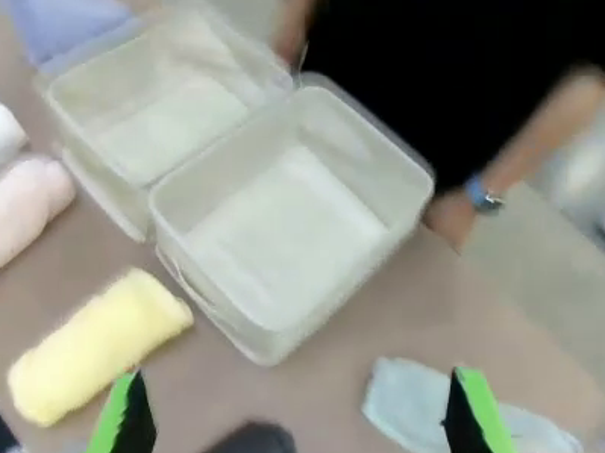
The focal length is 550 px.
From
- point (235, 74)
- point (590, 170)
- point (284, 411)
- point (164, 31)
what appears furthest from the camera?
point (590, 170)

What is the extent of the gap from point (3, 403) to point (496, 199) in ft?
2.373

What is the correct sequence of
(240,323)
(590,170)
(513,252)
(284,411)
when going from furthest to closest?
(590,170) → (513,252) → (284,411) → (240,323)

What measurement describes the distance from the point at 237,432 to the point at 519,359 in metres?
0.387

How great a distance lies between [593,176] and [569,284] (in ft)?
1.825

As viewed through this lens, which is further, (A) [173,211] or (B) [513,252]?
(B) [513,252]

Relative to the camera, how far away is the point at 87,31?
80.8cm

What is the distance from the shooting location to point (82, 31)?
0.802m

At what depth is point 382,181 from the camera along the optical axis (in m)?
0.717

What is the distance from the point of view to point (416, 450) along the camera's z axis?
2.023 ft

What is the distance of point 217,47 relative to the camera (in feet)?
2.665

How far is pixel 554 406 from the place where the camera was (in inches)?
26.00

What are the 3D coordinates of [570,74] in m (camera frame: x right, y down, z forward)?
(0.314, -0.177, 0.576)

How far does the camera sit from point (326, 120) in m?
0.721

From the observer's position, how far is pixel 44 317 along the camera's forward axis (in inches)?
25.29

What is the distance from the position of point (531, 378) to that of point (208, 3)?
2.020m

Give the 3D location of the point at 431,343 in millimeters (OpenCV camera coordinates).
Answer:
(166, 151, 687)

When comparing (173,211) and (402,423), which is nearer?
(402,423)

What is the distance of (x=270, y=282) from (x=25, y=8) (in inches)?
21.77

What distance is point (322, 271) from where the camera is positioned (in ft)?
2.345

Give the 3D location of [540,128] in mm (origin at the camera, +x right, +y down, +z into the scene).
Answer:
(306, -126, 655)

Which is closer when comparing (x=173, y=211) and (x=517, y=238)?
(x=173, y=211)

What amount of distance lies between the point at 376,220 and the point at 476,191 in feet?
0.510
